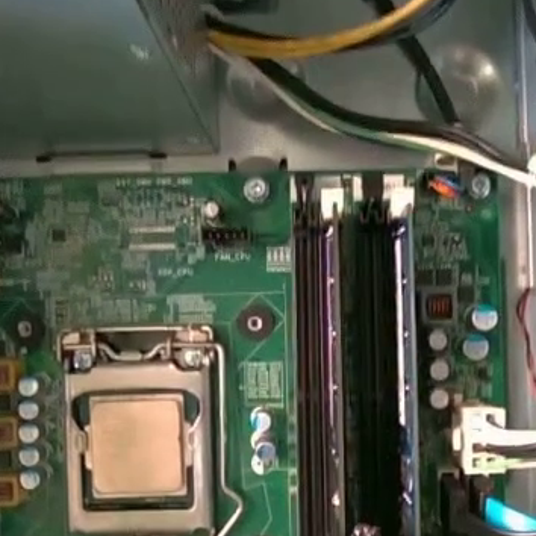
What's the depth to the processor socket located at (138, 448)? 19.0cm
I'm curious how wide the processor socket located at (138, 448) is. 3.0cm
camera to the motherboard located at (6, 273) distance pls 19.6cm
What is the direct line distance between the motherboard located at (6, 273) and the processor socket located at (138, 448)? 7.3cm
